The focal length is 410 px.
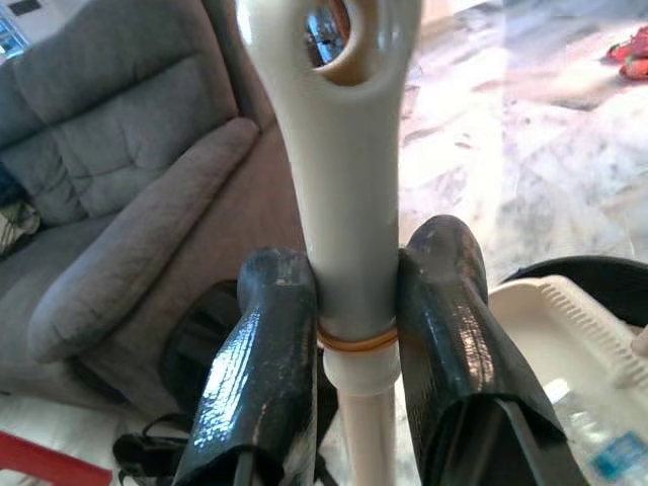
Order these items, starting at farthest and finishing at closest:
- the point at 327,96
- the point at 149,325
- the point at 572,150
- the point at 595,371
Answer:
1. the point at 572,150
2. the point at 149,325
3. the point at 595,371
4. the point at 327,96

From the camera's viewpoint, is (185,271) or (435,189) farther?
(435,189)

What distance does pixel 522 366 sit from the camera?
0.226 feet

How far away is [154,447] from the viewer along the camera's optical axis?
870mm

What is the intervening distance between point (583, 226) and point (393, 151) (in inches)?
44.48

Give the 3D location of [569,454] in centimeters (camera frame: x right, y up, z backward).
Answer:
(3.9, -3.5, -6.6)

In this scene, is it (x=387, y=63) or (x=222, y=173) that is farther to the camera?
(x=222, y=173)

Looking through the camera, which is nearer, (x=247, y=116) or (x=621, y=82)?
(x=247, y=116)

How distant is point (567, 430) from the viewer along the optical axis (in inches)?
17.46

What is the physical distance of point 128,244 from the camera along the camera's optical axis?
2.634 feet

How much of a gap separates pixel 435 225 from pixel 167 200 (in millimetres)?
840

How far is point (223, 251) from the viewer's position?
91.8 cm

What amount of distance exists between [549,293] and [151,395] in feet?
2.491

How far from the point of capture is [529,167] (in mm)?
1269

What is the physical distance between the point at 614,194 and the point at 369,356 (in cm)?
120.1

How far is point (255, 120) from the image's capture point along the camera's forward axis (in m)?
1.105

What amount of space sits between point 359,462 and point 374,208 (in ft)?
0.342

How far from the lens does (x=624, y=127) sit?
1.226 metres

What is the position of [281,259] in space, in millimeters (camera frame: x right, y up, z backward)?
(-9, -4, -87)

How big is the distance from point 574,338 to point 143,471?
864mm

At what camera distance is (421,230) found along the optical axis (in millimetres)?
103

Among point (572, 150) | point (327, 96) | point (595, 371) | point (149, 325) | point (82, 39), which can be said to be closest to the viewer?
point (327, 96)

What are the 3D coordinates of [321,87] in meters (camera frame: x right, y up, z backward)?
(-0.001, 0.024, -0.064)
